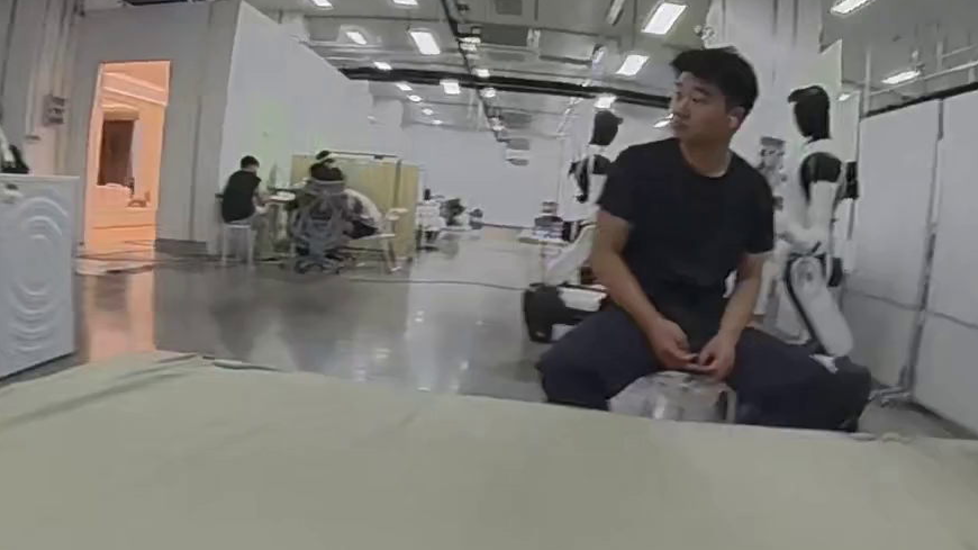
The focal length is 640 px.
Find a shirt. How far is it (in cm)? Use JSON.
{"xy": [694, 224], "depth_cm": 161.3}
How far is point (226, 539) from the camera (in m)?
0.57
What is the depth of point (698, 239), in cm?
161.8
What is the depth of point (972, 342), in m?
2.67
